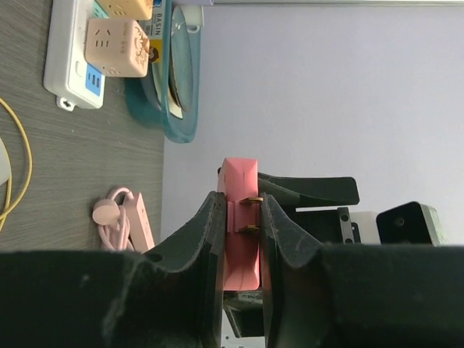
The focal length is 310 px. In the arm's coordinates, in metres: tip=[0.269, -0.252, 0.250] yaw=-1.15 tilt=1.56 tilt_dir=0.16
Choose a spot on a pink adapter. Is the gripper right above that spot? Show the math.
Pink adapter: at (238, 175)
Where the gripper would land: left of the image
Error right in the image ≈ -0.008 m (measured in the arm's xy plane; from this camera angle, the point appears right of the landing spot)
Error up in the image ≈ 0.009 m
Image right, in the arm's axes = (cos(yaw), sin(yaw)) = (cos(-1.15), sin(-1.15)) = (0.408, -0.913)
Image up, in the arm's axes = (-sin(yaw), cos(yaw)) = (0.913, 0.408)
Move = error right · image right + error up · image up = -0.008 · (0.408, -0.913) + 0.009 · (0.913, 0.408) = (0.005, 0.011) m
Goal = tip + move = (0.269, -0.252) + (0.005, 0.011) = (0.274, -0.241) m
Distance to move = √(0.005² + 0.011²) = 0.012 m
Lined up (within 0.02 m)? 0.012 < 0.02, so yes
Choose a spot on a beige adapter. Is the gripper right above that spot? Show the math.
Beige adapter: at (117, 47)
Where the gripper would land: left of the image
Error right in the image ≈ 0.121 m
Error up in the image ≈ 0.227 m
Image right, in the arm's axes = (cos(yaw), sin(yaw)) = (cos(-1.15), sin(-1.15)) = (0.408, -0.913)
Image up, in the arm's axes = (-sin(yaw), cos(yaw)) = (0.913, 0.408)
Move = error right · image right + error up · image up = 0.121 · (0.408, -0.913) + 0.227 · (0.913, 0.408) = (0.257, -0.018) m
Goal = tip + move = (0.269, -0.252) + (0.257, -0.018) = (0.526, -0.270) m
Distance to move = √(0.257² + (-0.018)²) = 0.258 m
Lined up (within 0.02 m)? 0.258 ≥ 0.02, so no
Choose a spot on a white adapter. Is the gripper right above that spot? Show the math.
White adapter: at (77, 83)
Where the gripper would land: left of the image
Error right in the image ≈ 0.131 m
Error up in the image ≈ 0.183 m
Image right, in the arm's axes = (cos(yaw), sin(yaw)) = (cos(-1.15), sin(-1.15)) = (0.408, -0.913)
Image up, in the arm's axes = (-sin(yaw), cos(yaw)) = (0.913, 0.408)
Move = error right · image right + error up · image up = 0.131 · (0.408, -0.913) + 0.183 · (0.913, 0.408) = (0.221, -0.045) m
Goal = tip + move = (0.269, -0.252) + (0.221, -0.045) = (0.490, -0.297) m
Distance to move = √(0.221² + (-0.045)²) = 0.226 m
Lined up (within 0.02 m)? 0.226 ≥ 0.02, so no
